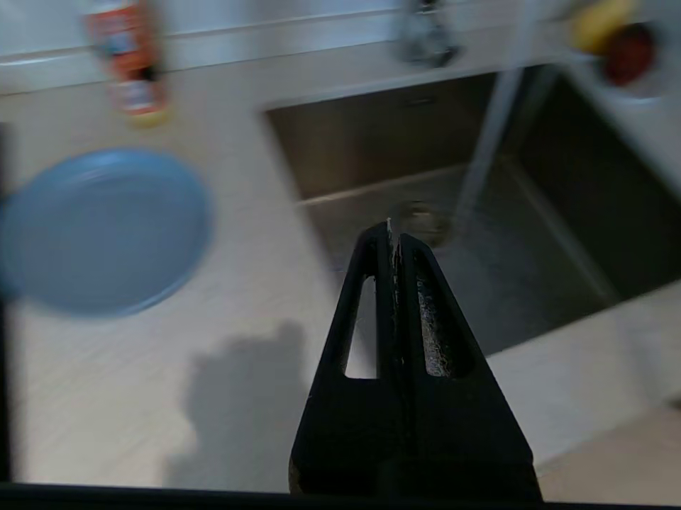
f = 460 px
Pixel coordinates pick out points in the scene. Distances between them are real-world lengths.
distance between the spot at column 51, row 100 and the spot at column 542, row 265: 0.746 m
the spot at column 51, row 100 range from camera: 0.564 m
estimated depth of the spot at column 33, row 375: 0.389 m
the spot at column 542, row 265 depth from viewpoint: 0.761 m
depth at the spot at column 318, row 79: 0.646 m
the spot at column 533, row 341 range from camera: 0.447 m
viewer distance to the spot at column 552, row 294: 0.734 m
